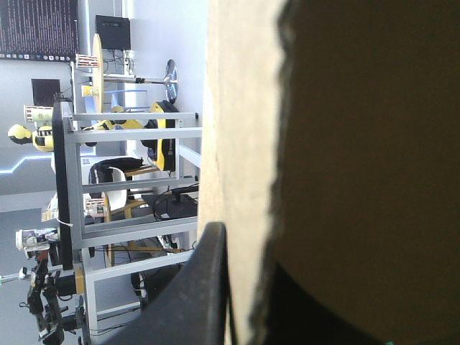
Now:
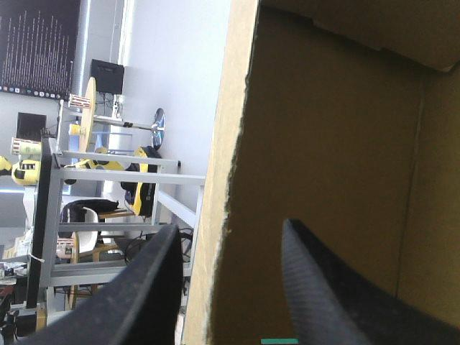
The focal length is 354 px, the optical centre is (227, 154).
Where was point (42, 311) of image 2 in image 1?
[80, 271]
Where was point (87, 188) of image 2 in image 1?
[111, 148]
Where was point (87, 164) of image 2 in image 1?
[104, 125]
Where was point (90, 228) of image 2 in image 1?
[119, 187]
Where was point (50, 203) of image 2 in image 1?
[69, 168]
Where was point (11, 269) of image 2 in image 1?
[43, 236]
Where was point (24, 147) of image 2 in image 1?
[37, 114]
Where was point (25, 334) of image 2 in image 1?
[67, 294]
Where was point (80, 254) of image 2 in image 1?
[111, 212]
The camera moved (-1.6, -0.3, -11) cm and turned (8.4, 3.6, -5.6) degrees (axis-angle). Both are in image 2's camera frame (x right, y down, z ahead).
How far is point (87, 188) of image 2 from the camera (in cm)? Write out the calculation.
Same point in image 1: (111, 148)
Lens distortion: small
Corrected for the turn = (111, 148) rotated by (-8.4, -3.6, 5.6) degrees = (84, 188)
Disparity in x = 84 − 87 = -3 px, too small to triangulate
Depth ≈ 590.1 cm
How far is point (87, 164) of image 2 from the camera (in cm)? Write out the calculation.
Same point in image 1: (104, 125)
Lens distortion: small
Corrected for the turn = (104, 125) rotated by (-8.4, -3.6, 5.6) degrees = (80, 164)
Disparity in x = 80 − 87 = -7 px, too small to triangulate
Depth ≈ 366.5 cm
